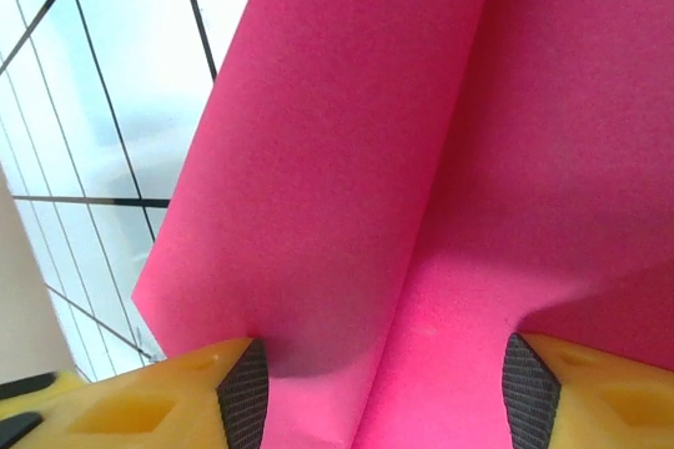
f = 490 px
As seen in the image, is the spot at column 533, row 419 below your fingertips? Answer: Yes.
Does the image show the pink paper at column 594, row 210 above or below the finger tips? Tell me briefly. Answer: In the image, the pink paper at column 594, row 210 is above the finger tips.
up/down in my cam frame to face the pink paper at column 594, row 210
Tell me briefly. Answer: Up from the camera's view.
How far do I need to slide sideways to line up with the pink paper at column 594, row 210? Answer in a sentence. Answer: I'd say 0.030 m right.
